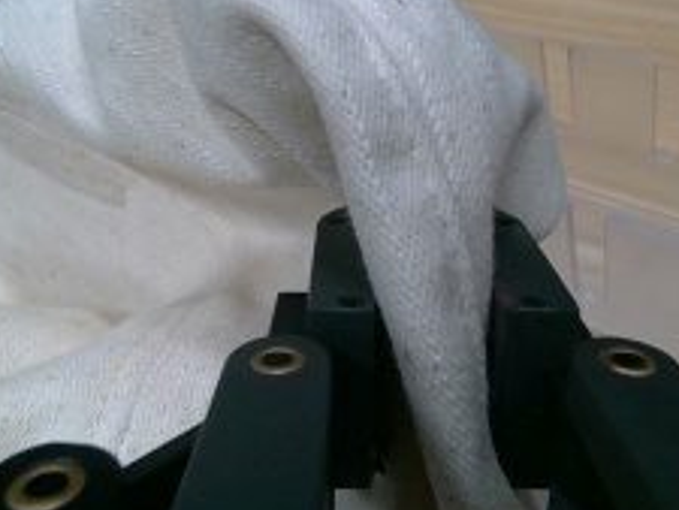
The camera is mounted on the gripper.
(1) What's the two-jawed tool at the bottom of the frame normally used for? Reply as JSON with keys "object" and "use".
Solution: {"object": "gripper", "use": "grasping and holding objects"}
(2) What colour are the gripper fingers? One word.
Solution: Black
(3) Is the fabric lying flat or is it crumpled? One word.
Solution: Crumpled
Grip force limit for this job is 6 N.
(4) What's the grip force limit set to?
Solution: The grip force limit is 6 N.
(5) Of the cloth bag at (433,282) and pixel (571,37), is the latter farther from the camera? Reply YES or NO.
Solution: YES.
